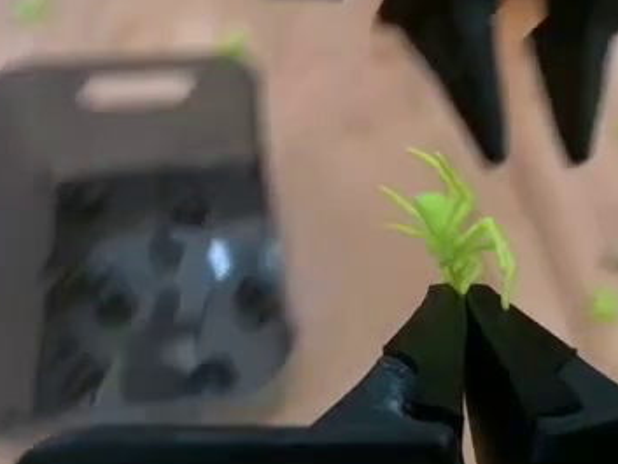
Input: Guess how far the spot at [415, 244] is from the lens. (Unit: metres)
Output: 0.353m
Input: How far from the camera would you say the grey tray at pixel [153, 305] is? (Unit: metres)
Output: 0.330m
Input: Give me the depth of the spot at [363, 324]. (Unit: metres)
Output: 0.323m
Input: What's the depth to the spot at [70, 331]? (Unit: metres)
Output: 0.319m
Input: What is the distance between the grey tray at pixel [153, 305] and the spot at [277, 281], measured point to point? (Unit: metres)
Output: 0.068m
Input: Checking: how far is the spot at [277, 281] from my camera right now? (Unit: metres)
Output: 0.339m
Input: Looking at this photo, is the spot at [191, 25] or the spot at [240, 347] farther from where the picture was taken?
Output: the spot at [191, 25]
